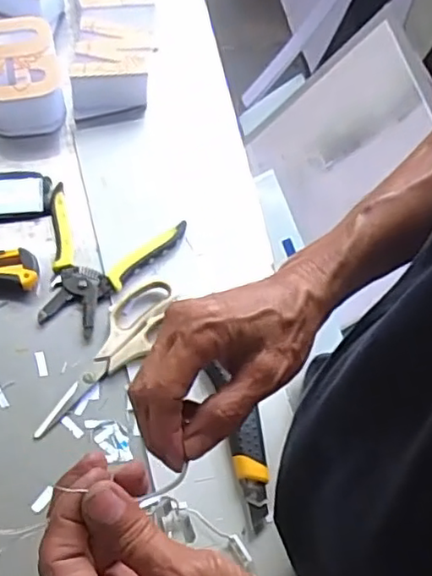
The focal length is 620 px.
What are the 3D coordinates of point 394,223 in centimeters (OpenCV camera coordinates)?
(10.4, -3.4, 40.1)

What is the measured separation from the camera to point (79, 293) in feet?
1.968

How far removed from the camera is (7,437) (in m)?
0.525

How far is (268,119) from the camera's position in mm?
1738

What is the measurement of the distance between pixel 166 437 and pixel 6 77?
496 mm

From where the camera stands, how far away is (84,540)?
0.826ft

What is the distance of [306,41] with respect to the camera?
176.3 cm

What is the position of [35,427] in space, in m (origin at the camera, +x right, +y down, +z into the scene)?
(-0.163, 0.126, 0.532)

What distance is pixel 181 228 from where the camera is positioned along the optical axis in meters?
0.644

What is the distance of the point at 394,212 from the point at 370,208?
0.047 feet

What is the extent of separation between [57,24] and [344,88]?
952 millimetres

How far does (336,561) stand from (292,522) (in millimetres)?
56

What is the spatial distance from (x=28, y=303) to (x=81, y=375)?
0.321 feet

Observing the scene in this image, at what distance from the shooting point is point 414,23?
56.75 inches

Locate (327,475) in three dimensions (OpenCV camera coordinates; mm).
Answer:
(66, 112, 363)

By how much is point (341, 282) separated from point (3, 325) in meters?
0.343

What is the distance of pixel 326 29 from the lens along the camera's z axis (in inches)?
69.44

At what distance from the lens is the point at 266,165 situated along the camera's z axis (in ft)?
5.402
